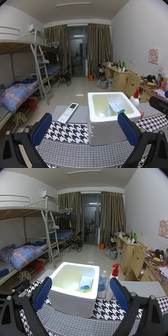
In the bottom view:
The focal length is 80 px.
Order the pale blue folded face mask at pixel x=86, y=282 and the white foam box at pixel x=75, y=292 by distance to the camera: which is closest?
the white foam box
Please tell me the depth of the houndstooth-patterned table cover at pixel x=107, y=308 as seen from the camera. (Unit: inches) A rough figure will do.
approximately 11 in
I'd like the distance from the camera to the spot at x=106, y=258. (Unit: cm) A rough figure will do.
approximately 252 cm
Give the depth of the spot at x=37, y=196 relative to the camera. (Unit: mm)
approximately 2124 mm
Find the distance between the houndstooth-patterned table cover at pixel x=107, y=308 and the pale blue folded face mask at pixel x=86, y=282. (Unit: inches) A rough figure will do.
approximately 7 in
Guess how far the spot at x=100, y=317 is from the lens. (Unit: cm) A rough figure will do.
approximately 24 cm
